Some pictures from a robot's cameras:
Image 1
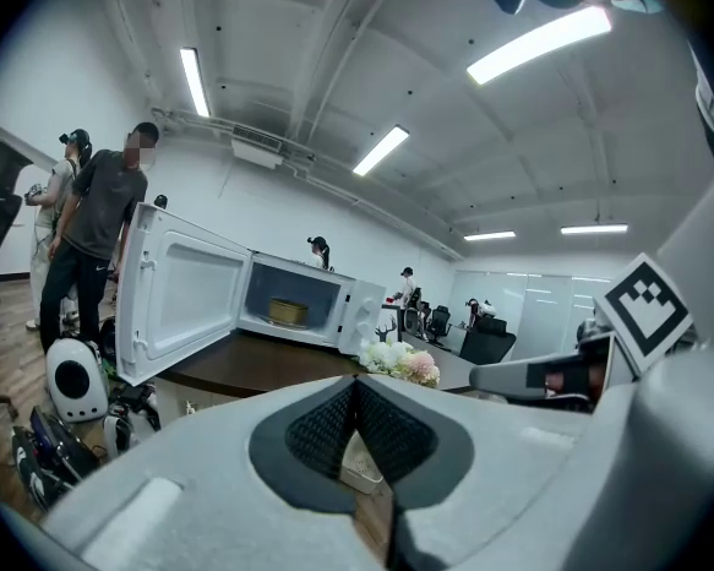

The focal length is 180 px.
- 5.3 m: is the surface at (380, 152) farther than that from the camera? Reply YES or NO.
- NO.
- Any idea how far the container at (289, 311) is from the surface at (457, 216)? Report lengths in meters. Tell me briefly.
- approx 5.32 m
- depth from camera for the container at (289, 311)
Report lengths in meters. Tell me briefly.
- Depth: 0.60 m.
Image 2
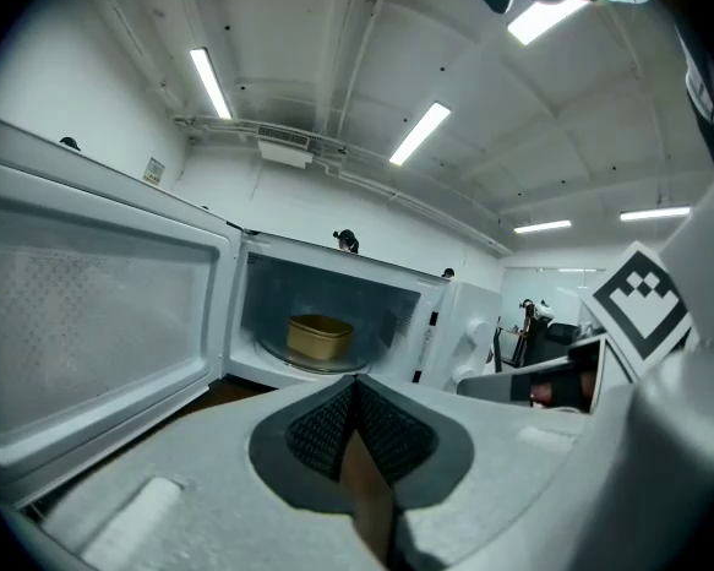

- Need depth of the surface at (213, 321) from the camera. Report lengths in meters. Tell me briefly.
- Somewhere near 0.22 m.
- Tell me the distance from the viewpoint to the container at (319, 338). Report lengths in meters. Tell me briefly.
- Roughly 0.33 m from the viewpoint.
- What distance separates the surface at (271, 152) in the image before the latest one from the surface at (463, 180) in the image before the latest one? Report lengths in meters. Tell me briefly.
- 3.92 m
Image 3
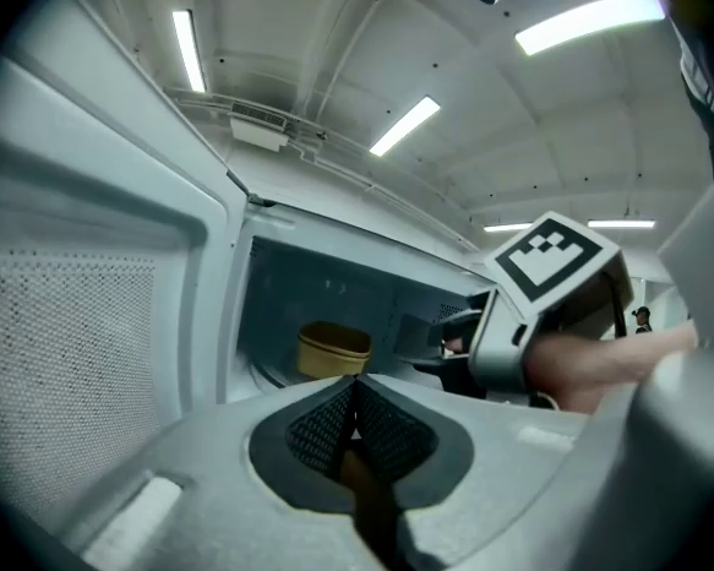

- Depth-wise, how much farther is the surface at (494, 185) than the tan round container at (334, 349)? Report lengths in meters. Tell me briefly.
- Around 3.00 m, I think.
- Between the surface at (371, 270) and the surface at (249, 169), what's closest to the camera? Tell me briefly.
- Going with the surface at (371, 270).
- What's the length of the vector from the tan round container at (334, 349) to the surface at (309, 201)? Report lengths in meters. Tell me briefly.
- roughly 3.63 m
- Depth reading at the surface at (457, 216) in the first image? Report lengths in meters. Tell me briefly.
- Somewhere near 4.53 m.
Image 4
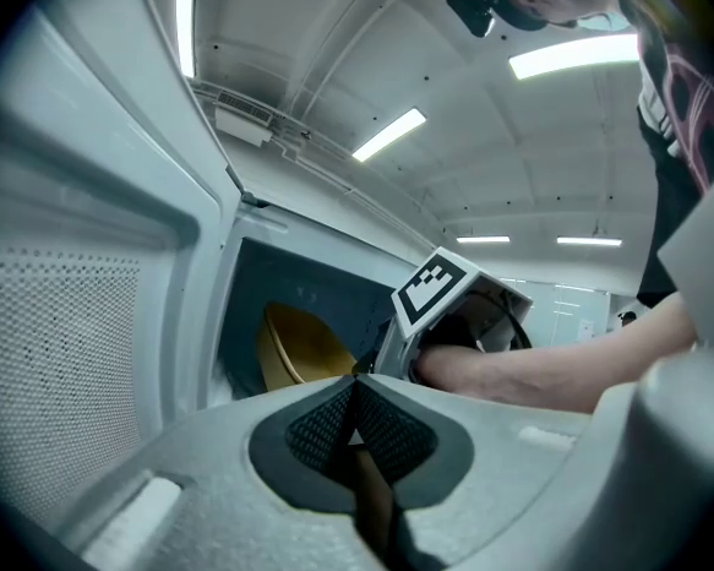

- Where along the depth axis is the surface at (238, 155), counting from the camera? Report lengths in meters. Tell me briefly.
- Roughly 2.59 m.
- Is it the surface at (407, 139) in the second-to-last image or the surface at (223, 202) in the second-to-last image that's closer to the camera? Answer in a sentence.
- The surface at (223, 202) in the second-to-last image sits closer.
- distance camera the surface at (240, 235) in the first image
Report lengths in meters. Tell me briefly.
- About 3.29 m from the camera.
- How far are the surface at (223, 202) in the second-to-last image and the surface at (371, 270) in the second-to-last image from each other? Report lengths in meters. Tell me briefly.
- About 0.14 m.
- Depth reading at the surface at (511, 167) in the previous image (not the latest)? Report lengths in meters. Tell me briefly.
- About 2.53 m from the camera.
